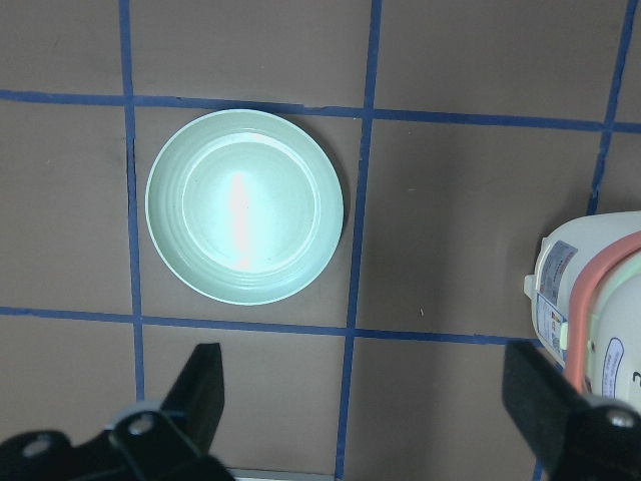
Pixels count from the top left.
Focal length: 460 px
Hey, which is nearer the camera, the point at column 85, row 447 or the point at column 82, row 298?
The point at column 85, row 447
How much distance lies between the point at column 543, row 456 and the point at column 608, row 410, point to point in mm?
Around 23 mm
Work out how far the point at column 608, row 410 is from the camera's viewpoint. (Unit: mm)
Around 106 mm
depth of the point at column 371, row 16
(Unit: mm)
Around 458 mm
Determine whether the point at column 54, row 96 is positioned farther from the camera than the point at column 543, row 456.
Yes
